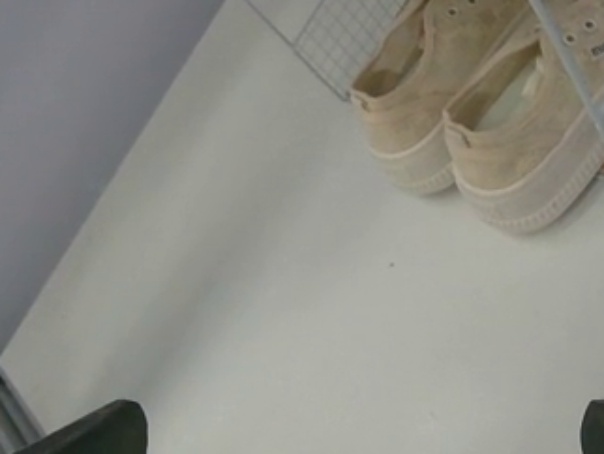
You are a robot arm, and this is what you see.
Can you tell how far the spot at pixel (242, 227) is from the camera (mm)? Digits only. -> 692
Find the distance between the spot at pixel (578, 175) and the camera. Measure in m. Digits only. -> 0.447
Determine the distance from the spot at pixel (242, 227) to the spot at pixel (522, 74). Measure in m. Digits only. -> 0.323
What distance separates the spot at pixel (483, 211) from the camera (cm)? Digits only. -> 46.4
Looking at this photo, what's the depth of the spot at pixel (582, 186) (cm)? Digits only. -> 45.3
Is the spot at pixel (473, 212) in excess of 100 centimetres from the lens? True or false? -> false
